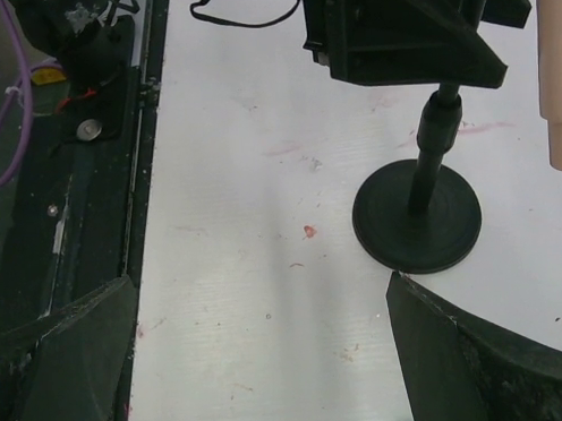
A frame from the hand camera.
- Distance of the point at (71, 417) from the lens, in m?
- 0.101 metres or so.
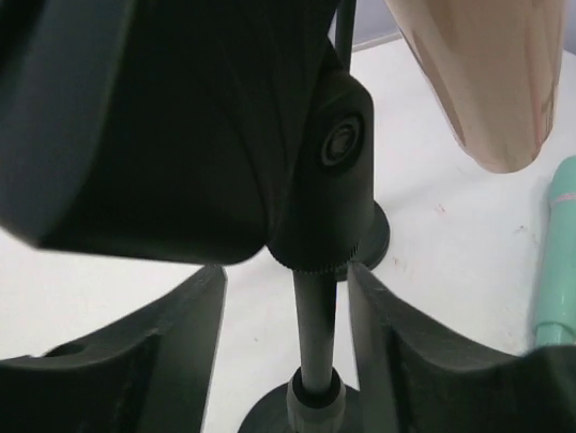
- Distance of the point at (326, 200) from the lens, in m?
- 0.076 metres or so.
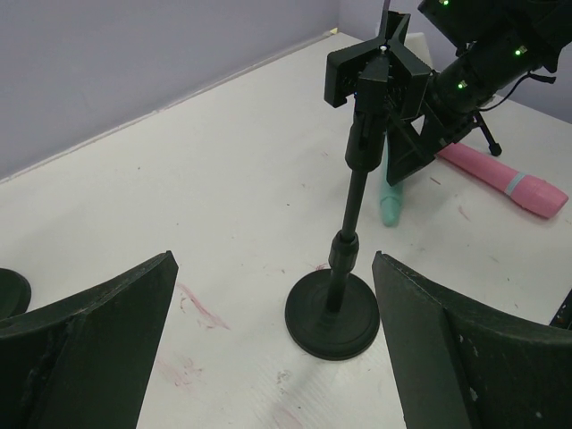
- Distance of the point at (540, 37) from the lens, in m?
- 0.309 metres or so.
